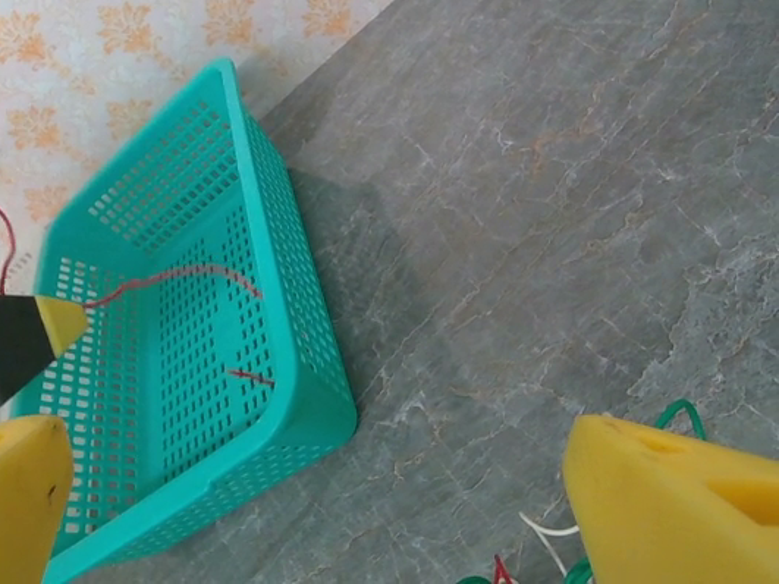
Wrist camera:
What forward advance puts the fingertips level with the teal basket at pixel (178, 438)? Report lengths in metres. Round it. About 0.26 metres.
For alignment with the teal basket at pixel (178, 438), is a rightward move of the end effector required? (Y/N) N.
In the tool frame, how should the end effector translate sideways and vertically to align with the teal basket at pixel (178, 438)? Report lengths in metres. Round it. 0.11 metres left, 0.27 metres down.
